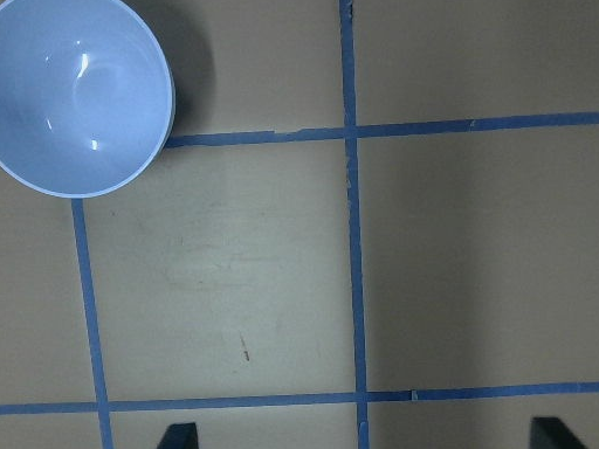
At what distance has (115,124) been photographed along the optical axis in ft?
1.503

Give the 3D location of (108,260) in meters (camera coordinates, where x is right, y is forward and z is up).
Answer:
(-0.170, 0.487, -0.032)

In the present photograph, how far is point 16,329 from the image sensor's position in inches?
19.77

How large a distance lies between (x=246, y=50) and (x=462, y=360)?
12.94 inches

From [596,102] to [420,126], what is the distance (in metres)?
0.144

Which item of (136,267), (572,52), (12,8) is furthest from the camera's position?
(136,267)

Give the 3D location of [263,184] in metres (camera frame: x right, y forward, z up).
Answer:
(-0.031, 0.468, 0.035)

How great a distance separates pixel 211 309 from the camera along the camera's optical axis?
0.489 meters

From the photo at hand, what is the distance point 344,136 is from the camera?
458 mm

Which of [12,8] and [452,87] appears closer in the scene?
[12,8]

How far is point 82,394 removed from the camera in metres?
0.509

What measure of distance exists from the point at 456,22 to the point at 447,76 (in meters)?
0.042

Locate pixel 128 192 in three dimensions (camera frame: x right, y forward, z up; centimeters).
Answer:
(-14.8, 47.7, 2.8)

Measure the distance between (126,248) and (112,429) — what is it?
0.578 feet

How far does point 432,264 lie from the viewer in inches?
18.51

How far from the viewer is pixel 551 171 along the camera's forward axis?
1.482 feet

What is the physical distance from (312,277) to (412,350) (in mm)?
112

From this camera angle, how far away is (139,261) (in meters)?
0.486

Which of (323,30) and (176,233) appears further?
(176,233)

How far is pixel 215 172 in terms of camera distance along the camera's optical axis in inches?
18.49

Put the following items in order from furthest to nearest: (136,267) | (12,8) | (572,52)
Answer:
(136,267), (572,52), (12,8)

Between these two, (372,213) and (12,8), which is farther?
(372,213)

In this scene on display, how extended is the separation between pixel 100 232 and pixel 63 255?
40mm
